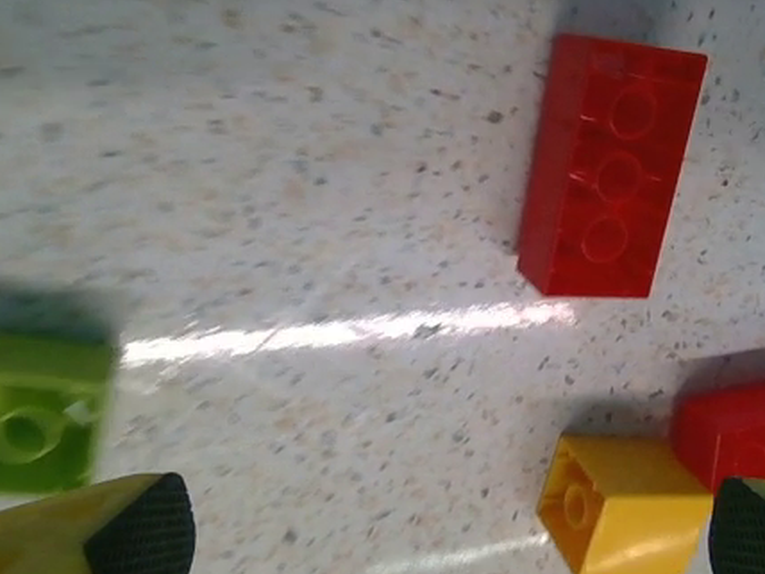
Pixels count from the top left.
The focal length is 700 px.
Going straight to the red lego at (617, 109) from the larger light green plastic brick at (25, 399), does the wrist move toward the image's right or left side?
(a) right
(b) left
(a)

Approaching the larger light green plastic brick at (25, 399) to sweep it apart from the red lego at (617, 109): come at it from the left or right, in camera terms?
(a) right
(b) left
(a)

